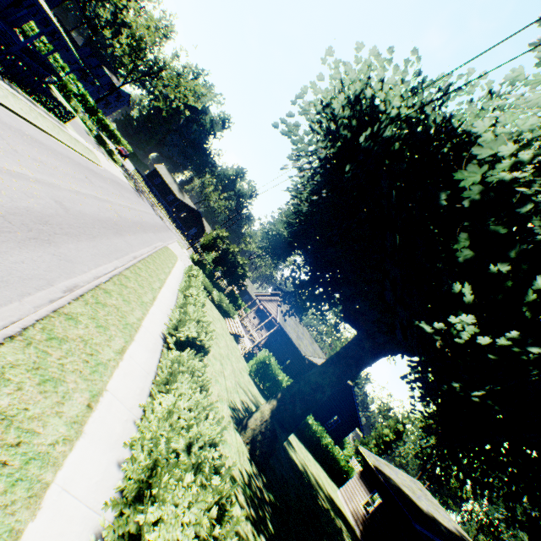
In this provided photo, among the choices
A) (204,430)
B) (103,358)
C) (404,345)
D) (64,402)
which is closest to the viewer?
(64,402)

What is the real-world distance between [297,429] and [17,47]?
36115 mm

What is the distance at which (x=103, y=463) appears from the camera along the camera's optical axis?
4.57 meters

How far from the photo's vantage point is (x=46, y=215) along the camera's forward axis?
29.4ft

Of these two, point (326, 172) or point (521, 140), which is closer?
point (521, 140)

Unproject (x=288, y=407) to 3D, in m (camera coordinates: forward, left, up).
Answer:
(11.45, -0.77, -5.78)

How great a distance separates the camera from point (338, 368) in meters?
11.7

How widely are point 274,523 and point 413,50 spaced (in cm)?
1702

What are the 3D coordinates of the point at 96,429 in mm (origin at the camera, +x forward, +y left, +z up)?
(4906, 3151, -2890)

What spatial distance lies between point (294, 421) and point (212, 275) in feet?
113

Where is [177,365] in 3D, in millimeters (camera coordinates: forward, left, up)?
(8602, 2970, -3024)

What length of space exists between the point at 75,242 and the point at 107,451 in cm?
755

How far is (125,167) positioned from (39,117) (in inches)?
1330

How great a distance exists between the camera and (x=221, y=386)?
13281mm

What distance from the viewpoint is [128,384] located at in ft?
21.7

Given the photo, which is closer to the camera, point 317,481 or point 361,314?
point 361,314

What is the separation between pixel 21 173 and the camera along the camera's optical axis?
9.36m

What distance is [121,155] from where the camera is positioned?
57.1m

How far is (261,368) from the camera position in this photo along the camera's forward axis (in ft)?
71.8

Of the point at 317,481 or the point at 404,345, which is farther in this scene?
the point at 317,481

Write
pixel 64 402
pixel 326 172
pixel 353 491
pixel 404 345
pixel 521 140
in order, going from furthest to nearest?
pixel 353 491, pixel 326 172, pixel 521 140, pixel 404 345, pixel 64 402

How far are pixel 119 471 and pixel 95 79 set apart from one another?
3347 inches

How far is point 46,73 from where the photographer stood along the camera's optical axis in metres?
27.4
